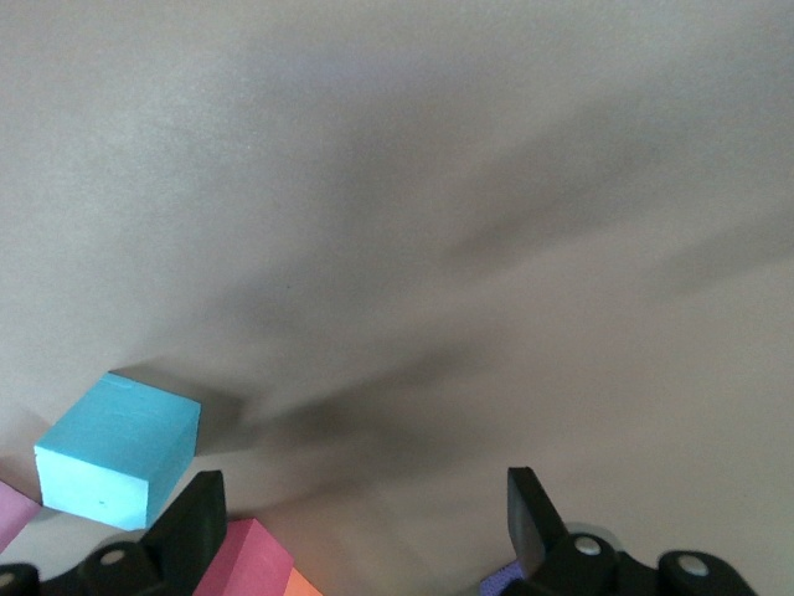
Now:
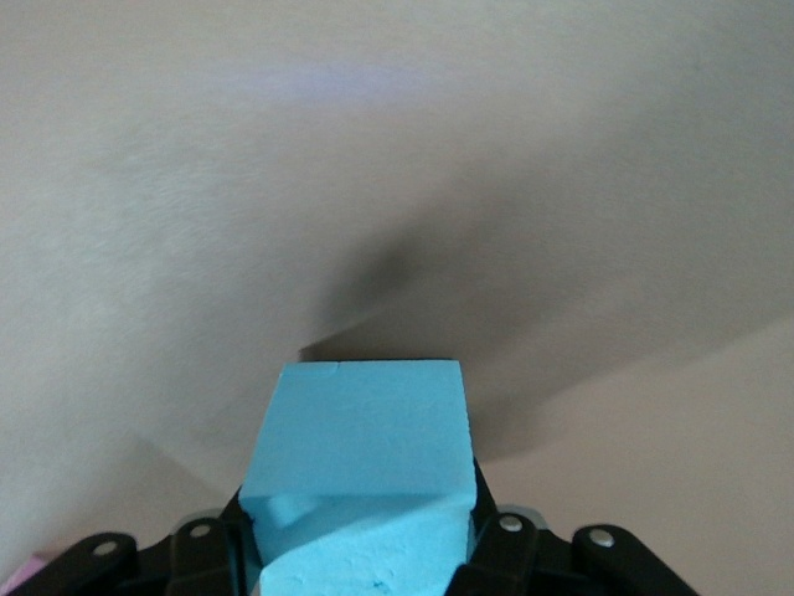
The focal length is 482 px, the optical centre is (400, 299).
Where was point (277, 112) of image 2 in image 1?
[75, 266]
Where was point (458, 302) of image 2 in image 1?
[191, 370]
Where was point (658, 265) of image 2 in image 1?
[294, 370]
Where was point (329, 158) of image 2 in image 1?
[106, 291]
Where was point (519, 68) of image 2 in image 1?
[194, 268]
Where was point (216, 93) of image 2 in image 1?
[42, 253]
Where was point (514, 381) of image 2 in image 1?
[232, 414]
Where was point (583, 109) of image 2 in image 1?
[232, 291]
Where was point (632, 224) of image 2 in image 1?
[274, 348]
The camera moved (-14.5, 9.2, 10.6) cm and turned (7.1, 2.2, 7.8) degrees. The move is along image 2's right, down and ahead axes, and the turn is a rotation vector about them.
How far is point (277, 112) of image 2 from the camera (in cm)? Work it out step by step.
In image 1: (75, 266)
Lens distortion: small
Corrected for the turn = (75, 266) rotated by (-7.1, -2.2, -7.8) degrees = (48, 373)
Disparity in y = 373 − 112 = 261 px
Pixels from centre = 373 − 299 = 74 px
Depth = (focal length × move down − pixels from centre × move ahead) / disparity = (482 × 9.2 − 74 × 10.6) / 261 = (4434.4 − 784.4) / 261 = 3650 / 261 = 14.0 cm
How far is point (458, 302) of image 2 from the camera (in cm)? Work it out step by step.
In image 1: (191, 370)
Lens distortion: small
Corrected for the turn = (191, 370) rotated by (-7.1, -2.2, -7.8) degrees = (178, 465)
Disparity in x = 178 − 458 = -280 px
Pixels from centre = 178 − 400 = -222 px
Depth = (focal length × move right − pixels from centre × move ahead) / disparity = (482 × (-14.5) − (-222) × 10.6) / (-280) = (-6989 − (-2353.2)) / (-280) = -4635.8 / (-280) = 16.6 cm
